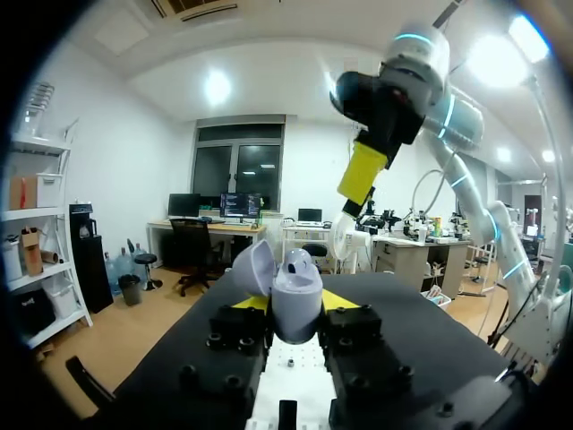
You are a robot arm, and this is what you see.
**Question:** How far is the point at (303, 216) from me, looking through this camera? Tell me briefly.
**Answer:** The point at (303, 216) appears at a camera distance of 106.6in.

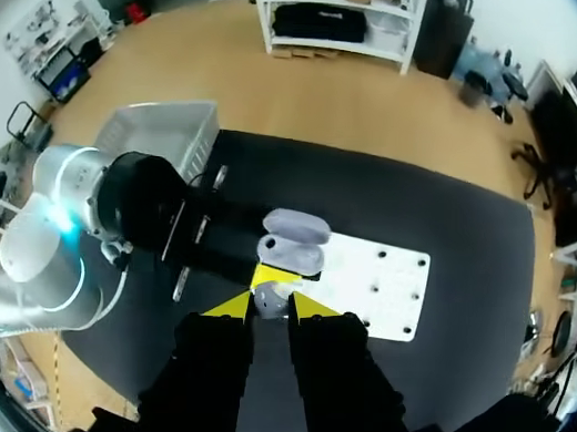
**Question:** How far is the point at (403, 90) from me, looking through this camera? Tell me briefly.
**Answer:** The point at (403, 90) appears at a camera distance of 57.2in.

